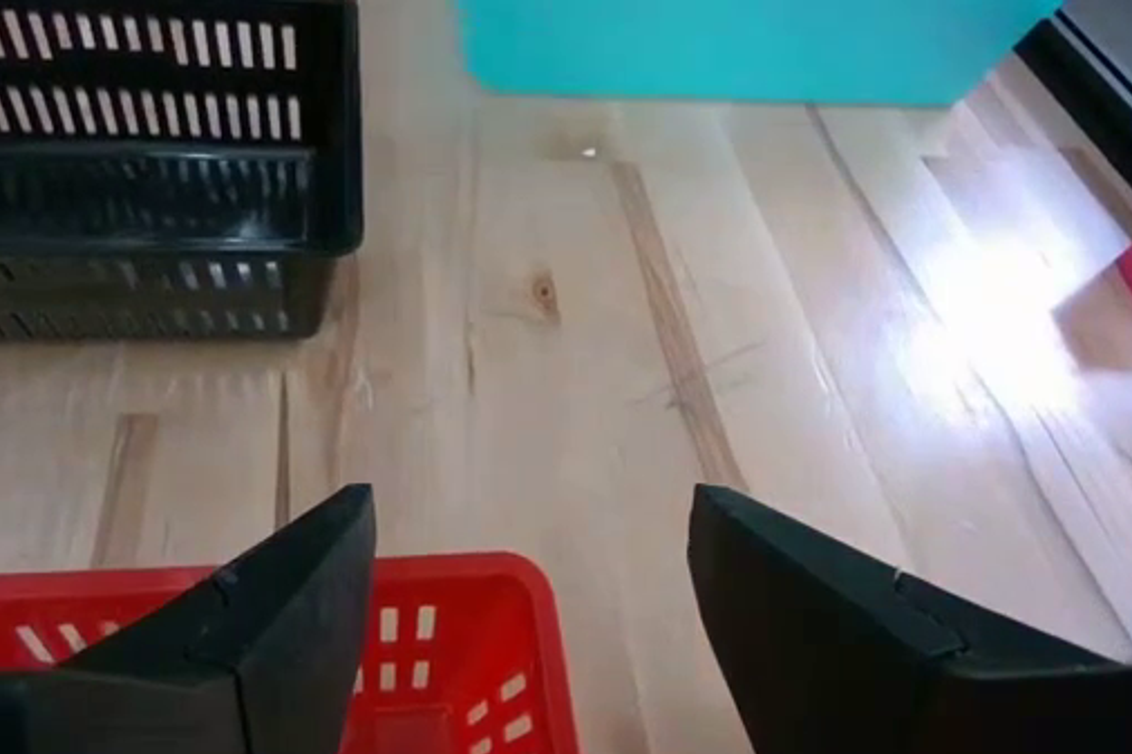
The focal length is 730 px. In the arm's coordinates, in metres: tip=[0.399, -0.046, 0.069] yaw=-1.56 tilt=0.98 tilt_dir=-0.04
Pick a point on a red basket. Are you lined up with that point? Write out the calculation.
Red basket: pixel (435, 649)
Spot straight below the gripper: (523, 583)
Error right in the picture ~ -0.014 m
Error up in the picture ~ -0.004 m
Picture right, in the arm's axes = (cos(yaw), sin(yaw)) = (cos(-1.56), sin(-1.56)) = (0.011, -1.000)
Picture up, in the arm's axes = (-sin(yaw), cos(yaw)) = (1.000, 0.011)
Move = error right * picture right + error up * picture up = -0.014 * (0.011, -1.000) + (-0.004) * (1.000, 0.011) = (-0.004, 0.014) m
New position = tip + move = (0.399, -0.046) + (-0.004, 0.014) = (0.395, -0.032) m
Length of the move = sqrt((-0.004)**2 + 0.014**2) = 0.015 m
Lined up (within 0.02 m)? 0.015 < 0.02, so yes
